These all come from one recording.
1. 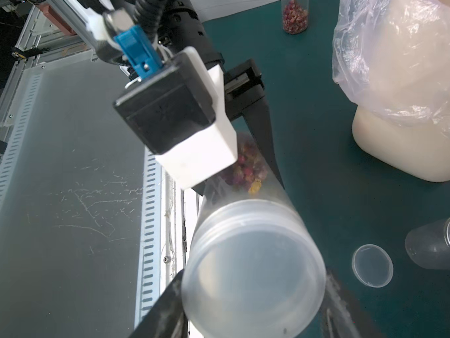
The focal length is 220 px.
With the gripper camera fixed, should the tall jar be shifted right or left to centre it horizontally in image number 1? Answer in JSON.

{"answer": "left"}

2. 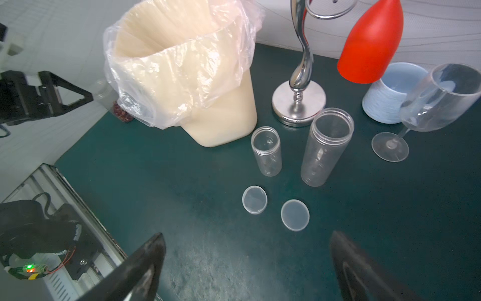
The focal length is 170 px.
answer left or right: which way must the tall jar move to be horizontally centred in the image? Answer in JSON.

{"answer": "left"}

